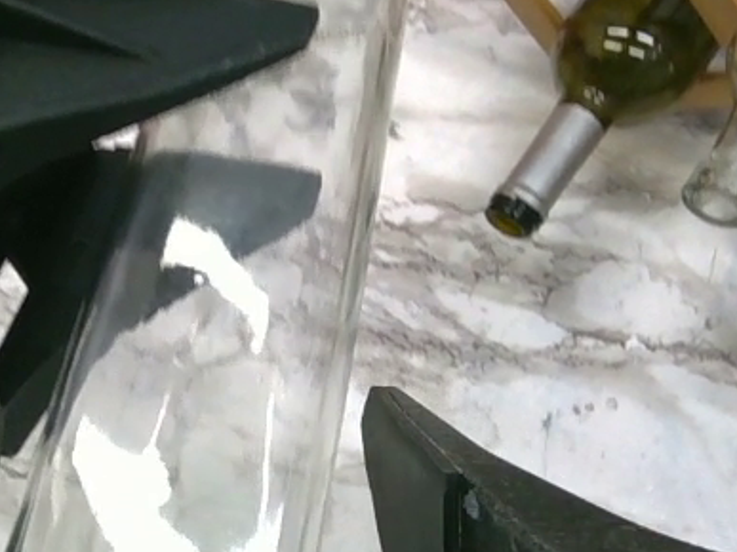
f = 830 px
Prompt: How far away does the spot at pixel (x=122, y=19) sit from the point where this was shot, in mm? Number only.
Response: 182

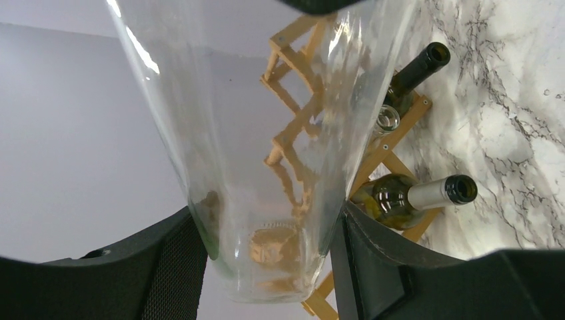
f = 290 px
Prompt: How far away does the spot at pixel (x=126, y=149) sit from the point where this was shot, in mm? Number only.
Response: 631

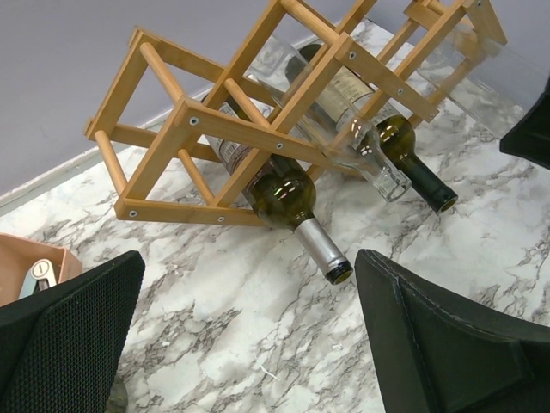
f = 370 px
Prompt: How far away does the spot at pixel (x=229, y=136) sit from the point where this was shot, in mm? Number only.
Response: 318

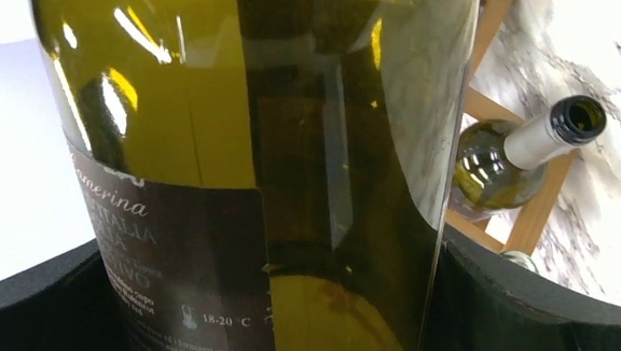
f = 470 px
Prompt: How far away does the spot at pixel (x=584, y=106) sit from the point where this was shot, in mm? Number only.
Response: 263

